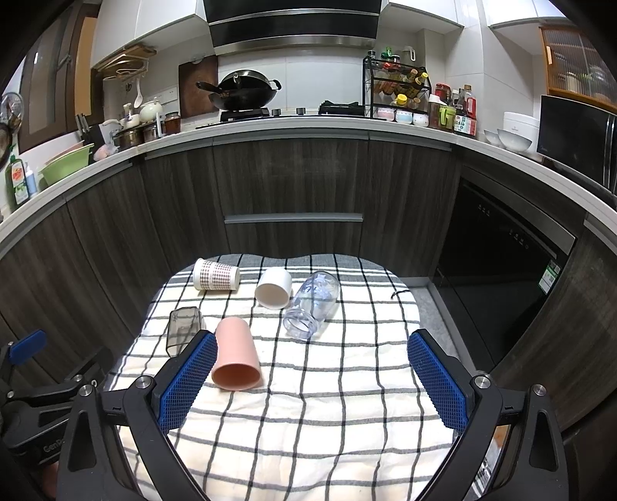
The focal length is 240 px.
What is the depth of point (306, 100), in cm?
113.9
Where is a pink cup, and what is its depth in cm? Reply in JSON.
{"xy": [236, 371], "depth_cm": 33.5}
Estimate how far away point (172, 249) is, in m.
1.047
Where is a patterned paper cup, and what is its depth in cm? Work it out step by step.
Location: (211, 275)
Edge pixels: (216, 262), (216, 290)
Apparent size = 290 - 262 = 28 px
True size: about 5.9 cm
Distance = focal length * true size / apparent size = 240 * 5.9 / 28 = 50.6 cm
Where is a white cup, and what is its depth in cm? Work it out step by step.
Location: (273, 293)
Edge pixels: (269, 308), (278, 267)
Apparent size = sqrt((278 - 269)^2 + (308 - 267)^2) = 42 px
True size: about 8.4 cm
Distance = focal length * true size / apparent size = 240 * 8.4 / 42 = 48.0 cm
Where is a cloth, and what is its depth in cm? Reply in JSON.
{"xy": [341, 420], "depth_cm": 28.2}
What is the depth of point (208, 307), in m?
0.464
